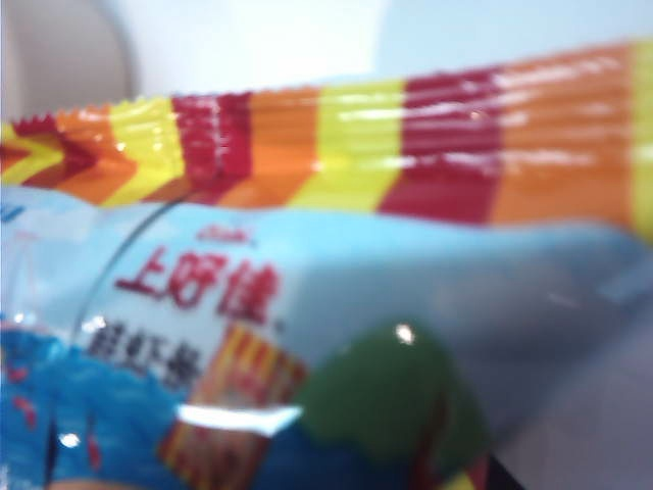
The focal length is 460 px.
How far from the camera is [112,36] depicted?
18.4 centimetres

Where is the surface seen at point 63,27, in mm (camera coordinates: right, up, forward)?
(-96, 77, 165)

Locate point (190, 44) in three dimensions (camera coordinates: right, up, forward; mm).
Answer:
(-48, 68, 159)

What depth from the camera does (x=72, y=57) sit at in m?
0.166

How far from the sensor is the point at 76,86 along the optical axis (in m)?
0.167

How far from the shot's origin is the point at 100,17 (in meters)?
0.181

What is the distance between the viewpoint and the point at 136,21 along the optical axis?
0.578ft

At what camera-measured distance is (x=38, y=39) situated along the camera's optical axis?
0.155 m

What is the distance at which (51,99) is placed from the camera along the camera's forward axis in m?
0.159

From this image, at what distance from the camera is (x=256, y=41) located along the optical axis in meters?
0.141

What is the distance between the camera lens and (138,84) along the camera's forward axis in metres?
0.186
